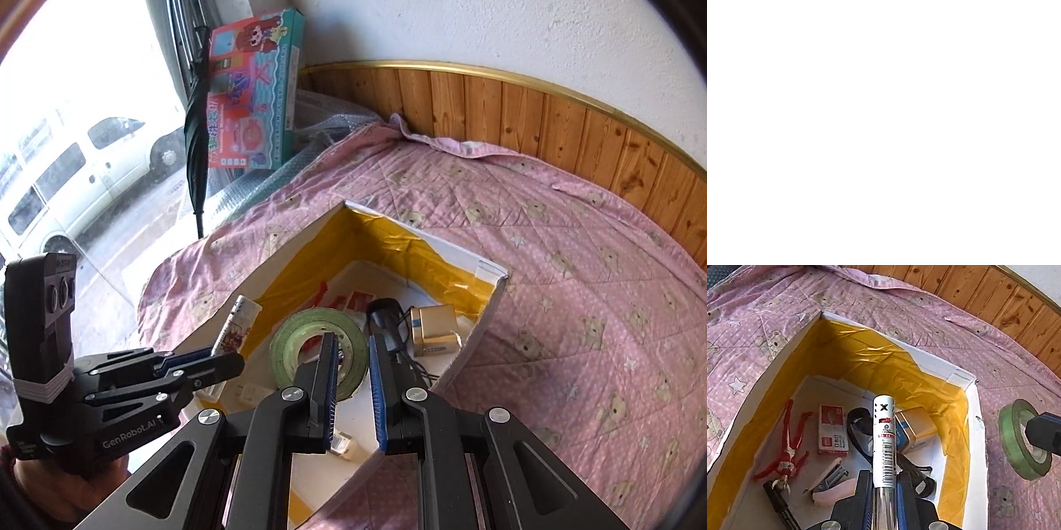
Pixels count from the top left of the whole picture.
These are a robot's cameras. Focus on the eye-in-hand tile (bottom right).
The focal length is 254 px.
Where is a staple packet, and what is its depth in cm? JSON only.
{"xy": [834, 434], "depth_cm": 32.2}
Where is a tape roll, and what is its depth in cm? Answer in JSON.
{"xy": [1024, 441], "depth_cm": 12.9}
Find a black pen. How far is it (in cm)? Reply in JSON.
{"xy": [785, 508], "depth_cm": 24.4}
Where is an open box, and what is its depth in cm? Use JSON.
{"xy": [978, 447], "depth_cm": 26.0}
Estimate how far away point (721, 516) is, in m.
0.190
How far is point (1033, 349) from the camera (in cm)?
67.0
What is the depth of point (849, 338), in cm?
31.8
